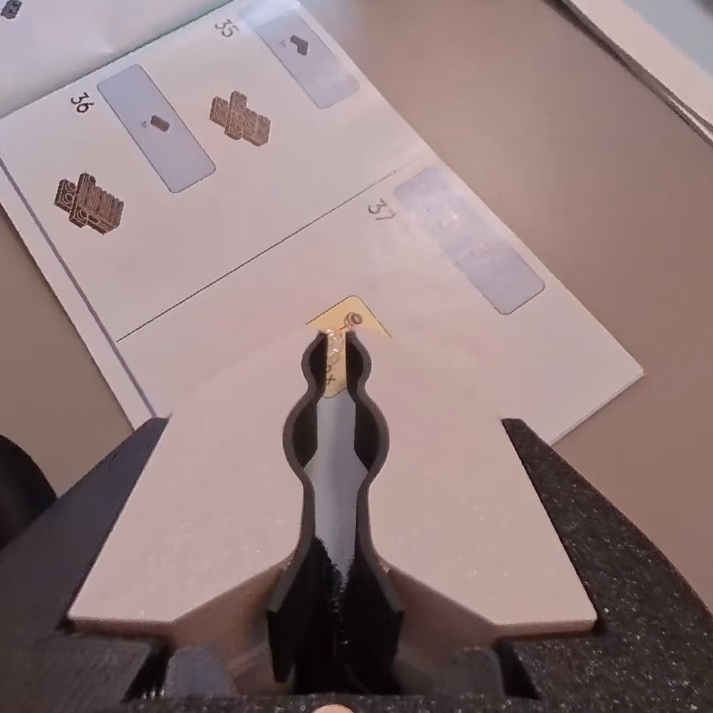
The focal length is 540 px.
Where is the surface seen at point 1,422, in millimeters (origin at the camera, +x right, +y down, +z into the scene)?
(-101, 19, 151)

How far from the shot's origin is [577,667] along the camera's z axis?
0.198 feet

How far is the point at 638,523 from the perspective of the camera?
140mm

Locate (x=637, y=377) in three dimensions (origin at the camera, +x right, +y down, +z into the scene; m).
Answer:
(0.079, 0.006, 0.154)

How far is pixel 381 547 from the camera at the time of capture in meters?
0.07

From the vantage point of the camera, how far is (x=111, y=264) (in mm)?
168

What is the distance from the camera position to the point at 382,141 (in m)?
0.18

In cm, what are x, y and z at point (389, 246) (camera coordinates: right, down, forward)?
(1.0, -3.4, 17.0)

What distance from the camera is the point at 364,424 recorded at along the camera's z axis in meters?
0.10

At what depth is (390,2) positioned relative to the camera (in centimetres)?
20.8

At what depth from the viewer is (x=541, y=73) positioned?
19.5cm

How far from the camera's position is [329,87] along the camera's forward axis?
0.19 metres
